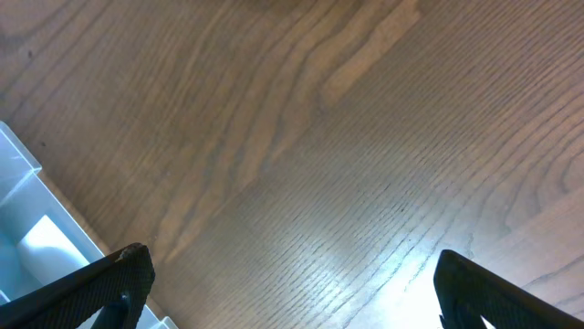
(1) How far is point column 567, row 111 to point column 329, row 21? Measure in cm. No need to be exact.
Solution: about 19 cm
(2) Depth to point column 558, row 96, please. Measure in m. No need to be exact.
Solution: about 0.22 m
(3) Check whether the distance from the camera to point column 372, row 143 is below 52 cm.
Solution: yes
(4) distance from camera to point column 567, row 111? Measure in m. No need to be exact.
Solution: about 0.22 m
